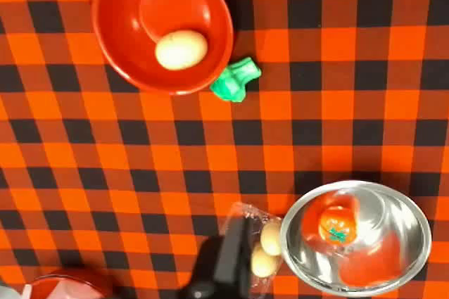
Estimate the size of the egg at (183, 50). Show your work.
Physical size ≈ 6.3 cm
Endpoints: (155, 50), (207, 50)
Size in pixels = 207 − 155 = 52 px
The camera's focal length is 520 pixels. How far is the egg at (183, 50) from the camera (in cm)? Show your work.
Depth = focal length × physical size ÷ size in pixels = 520 × 6.3 ÷ 52 = 63.0 cm
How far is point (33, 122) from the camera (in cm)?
73.8
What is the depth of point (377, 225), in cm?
68.9
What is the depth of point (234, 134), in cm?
70.9
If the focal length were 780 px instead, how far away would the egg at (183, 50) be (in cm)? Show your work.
Depth = focal length × physical size ÷ size in pixels = 780 × 6.3 ÷ 52 = 94.5 cm
